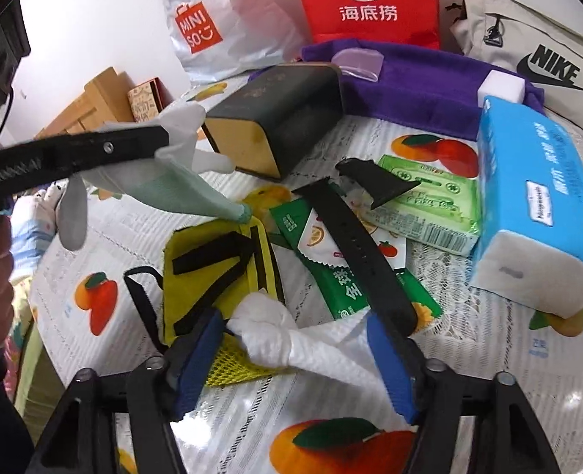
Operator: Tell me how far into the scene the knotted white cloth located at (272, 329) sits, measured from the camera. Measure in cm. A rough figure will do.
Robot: approximately 10 centimetres
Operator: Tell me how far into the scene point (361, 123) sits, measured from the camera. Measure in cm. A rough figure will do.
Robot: approximately 24 centimetres
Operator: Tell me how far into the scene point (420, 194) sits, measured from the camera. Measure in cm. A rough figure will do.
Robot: approximately 14 centimetres
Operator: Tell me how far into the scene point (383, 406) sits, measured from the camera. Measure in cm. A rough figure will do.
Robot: approximately 10 centimetres
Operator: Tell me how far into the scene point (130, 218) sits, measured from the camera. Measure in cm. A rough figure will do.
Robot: approximately 24 centimetres
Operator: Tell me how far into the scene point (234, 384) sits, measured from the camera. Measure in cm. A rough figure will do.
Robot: approximately 13 centimetres
